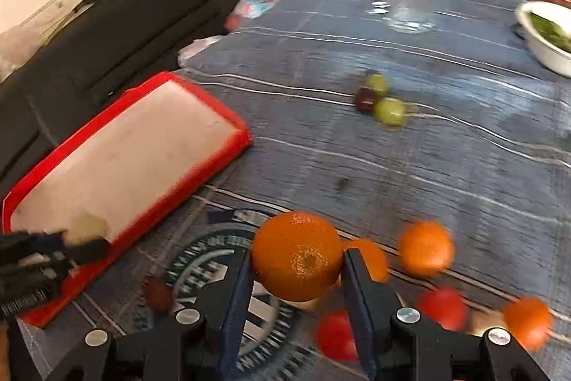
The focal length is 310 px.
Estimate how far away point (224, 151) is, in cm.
28.0
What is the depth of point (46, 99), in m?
0.75
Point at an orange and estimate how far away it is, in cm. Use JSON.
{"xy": [296, 249], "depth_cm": 10.8}
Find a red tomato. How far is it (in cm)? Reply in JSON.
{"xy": [336, 339], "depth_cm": 15.7}
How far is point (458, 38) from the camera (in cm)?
36.9
